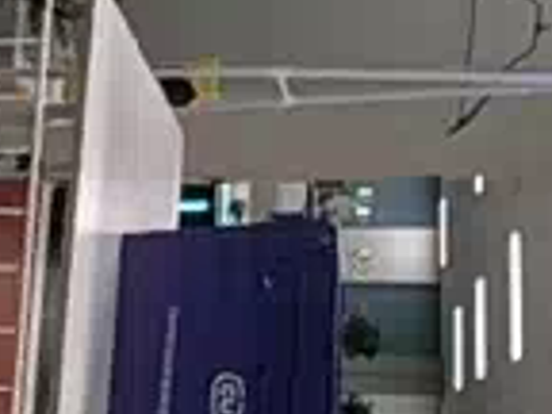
more distant of the surface at (78, 331) / the surface at (381, 109):
The surface at (381, 109)
the surface at (469, 51) camera depth:
2.2 m
measured distance the surface at (120, 366) to the surface at (469, 51):
1.3 m
